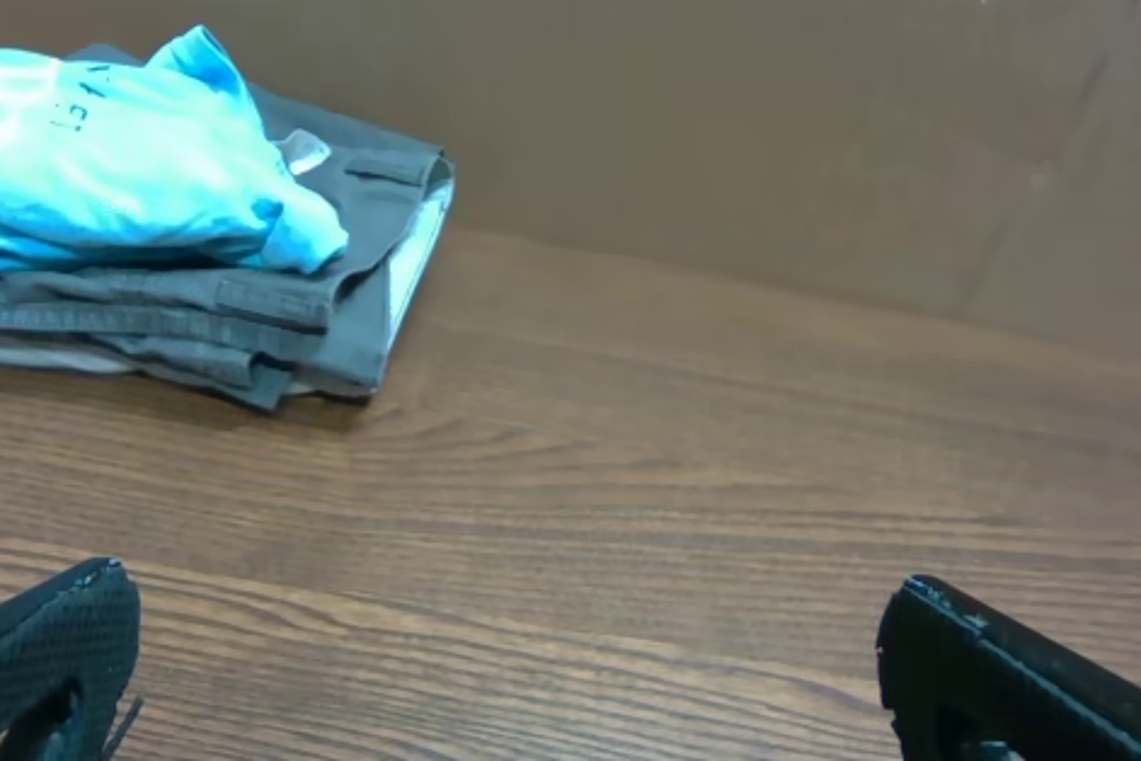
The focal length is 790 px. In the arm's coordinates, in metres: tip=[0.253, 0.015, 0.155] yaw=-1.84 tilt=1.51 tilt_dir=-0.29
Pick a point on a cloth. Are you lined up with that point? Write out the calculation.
Cloth: pixel (54, 166)
Going straight down, the gripper lands: below the picture
Error right in the picture ≈ -0.184 m
Error up in the picture ≈ 0.253 m
Picture right, in the arm's axes = (cos(yaw), sin(yaw)) = (cos(-1.84), sin(-1.84)) = (-0.266, -0.964)
Picture up, in the arm's axes = (-sin(yaw), cos(yaw)) = (0.964, -0.266)
Move = error right * picture right + error up * picture up = -0.184 * (-0.266, -0.964) + 0.253 * (0.964, -0.266) = (0.293, 0.110) m
New position = tip + move = (0.253, 0.015) + (0.293, 0.110) = (0.546, 0.125) m
Distance to move = sqrt(0.293^2 + 0.110^2) = 0.313 m
Lined up (within 0.02 m)? 0.313 >= 0.02, so no
